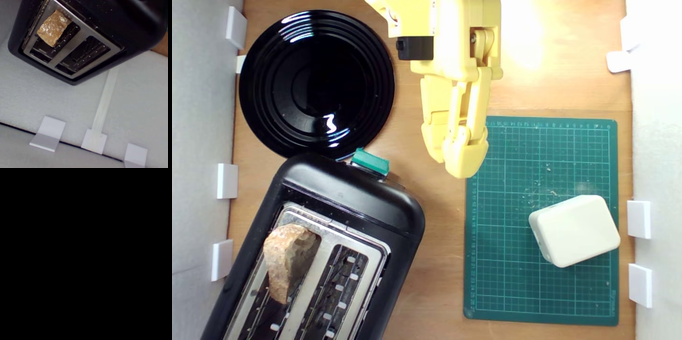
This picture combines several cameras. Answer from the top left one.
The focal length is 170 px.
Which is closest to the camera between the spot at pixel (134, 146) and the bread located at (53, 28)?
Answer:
The bread located at (53, 28)
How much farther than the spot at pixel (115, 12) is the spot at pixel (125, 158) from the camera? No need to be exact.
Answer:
31 cm
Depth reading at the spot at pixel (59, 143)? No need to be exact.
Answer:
57 cm
